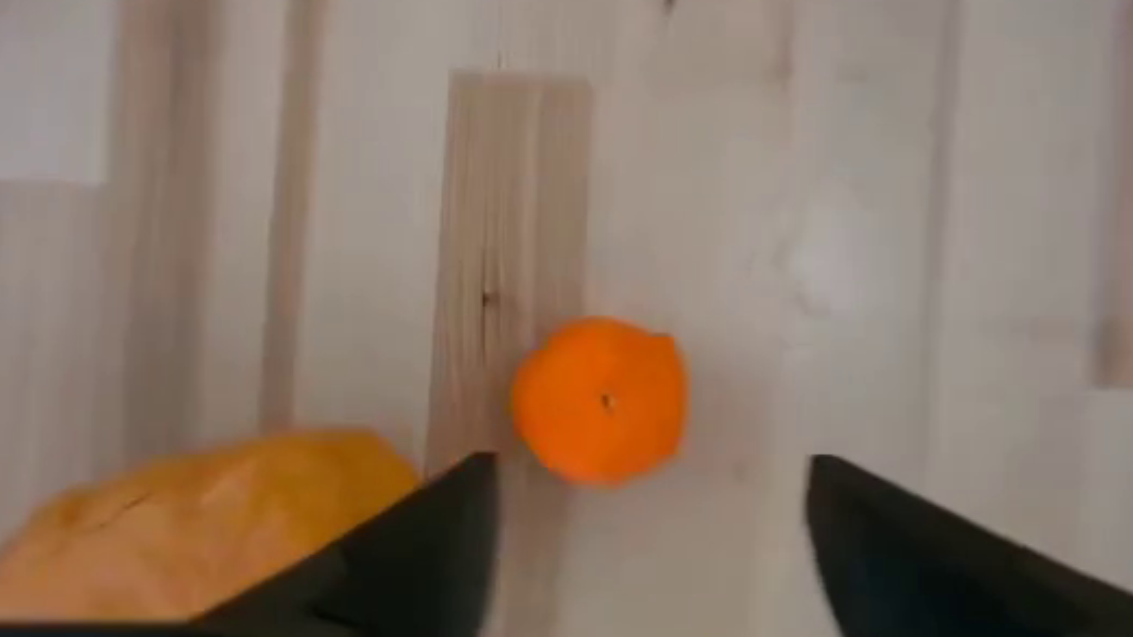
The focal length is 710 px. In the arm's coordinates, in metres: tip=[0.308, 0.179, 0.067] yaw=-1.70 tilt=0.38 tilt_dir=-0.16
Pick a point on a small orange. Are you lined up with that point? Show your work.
Small orange: at (601, 398)
Going straight down, the gripper lands at: (636, 451)
Error right in the image ≈ -0.008 m
Error up in the image ≈ 0.012 m
Image right, in the arm's axes = (cos(yaw), sin(yaw)) = (cos(-1.70), sin(-1.70)) = (-0.129, -0.992)
Image up, in the arm's axes = (-sin(yaw), cos(yaw)) = (0.992, -0.129)
Move = error right × image right + error up × image up = -0.008 × (-0.129, -0.992) + 0.012 × (0.992, -0.129) = (0.013, 0.006) m
New position = tip + move = (0.308, 0.179) + (0.013, 0.006) = (0.321, 0.185) m
Length of the move = √(0.013² + 0.006²) = 0.014 m
Lined up (within 0.02 m)? 0.014 < 0.02, so yes
